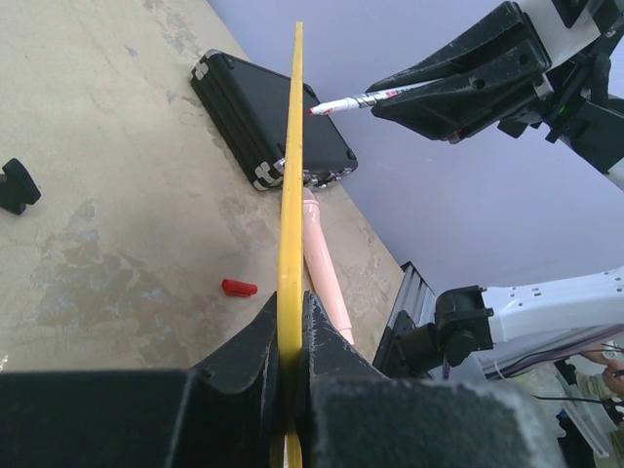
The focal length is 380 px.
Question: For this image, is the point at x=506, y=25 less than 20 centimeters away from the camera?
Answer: No.

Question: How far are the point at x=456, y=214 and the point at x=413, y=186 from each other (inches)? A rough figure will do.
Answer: Around 4 inches.

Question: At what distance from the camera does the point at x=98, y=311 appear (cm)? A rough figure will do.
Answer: Around 28 centimeters.

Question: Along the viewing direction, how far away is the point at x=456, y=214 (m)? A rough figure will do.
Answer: Around 0.77 meters.

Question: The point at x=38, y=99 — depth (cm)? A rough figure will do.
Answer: Around 34 centimeters.

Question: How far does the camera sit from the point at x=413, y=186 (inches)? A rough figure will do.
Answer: Around 31 inches.

